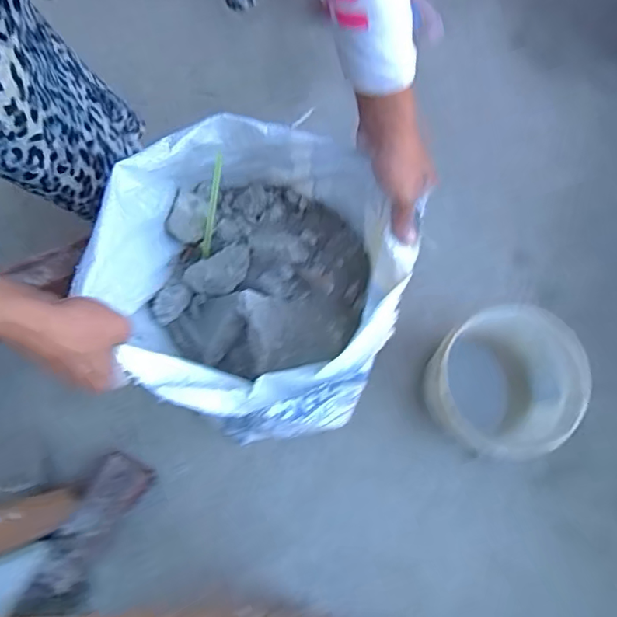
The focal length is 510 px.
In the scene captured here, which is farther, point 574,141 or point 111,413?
point 574,141

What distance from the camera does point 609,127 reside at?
1042 millimetres

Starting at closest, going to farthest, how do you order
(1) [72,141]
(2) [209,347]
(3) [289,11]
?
(1) [72,141]
(2) [209,347]
(3) [289,11]

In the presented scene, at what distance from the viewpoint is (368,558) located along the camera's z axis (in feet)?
2.751

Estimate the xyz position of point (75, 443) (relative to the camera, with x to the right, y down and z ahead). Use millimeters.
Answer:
(-385, 223, 844)

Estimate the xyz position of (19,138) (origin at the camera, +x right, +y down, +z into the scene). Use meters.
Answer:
(-0.272, -0.160, 0.479)

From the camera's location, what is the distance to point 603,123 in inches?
41.23

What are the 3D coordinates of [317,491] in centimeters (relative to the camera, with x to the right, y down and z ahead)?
(1.5, 31.5, 87.7)

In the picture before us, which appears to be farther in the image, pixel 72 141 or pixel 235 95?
pixel 235 95

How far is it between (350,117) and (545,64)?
504 mm

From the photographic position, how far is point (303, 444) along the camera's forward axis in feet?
2.958

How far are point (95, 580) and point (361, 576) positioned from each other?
41.9cm

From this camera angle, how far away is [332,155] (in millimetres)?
514

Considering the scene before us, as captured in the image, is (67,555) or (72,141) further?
(67,555)

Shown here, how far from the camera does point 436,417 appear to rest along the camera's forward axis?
0.868 m

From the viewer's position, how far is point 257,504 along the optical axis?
0.874m

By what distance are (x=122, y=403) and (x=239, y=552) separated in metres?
0.319

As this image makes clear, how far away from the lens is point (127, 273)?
0.486m

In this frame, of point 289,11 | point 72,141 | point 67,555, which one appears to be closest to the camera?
point 72,141

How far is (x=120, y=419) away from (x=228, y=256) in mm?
432

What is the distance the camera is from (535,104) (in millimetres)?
1088

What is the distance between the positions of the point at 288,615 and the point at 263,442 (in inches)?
10.61

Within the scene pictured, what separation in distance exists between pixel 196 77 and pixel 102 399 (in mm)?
672
